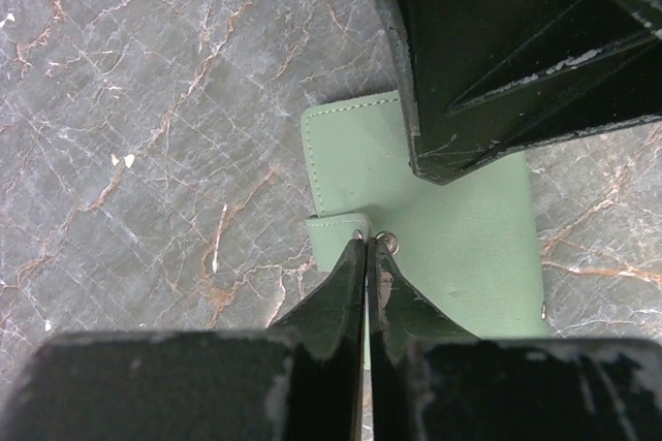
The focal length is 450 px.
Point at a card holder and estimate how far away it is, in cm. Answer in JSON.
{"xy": [465, 265], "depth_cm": 16.4}
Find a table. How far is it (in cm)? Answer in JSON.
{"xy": [83, 152], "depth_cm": 20.1}
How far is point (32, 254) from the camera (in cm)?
22.2
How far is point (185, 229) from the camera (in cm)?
20.0
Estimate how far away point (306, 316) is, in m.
0.08
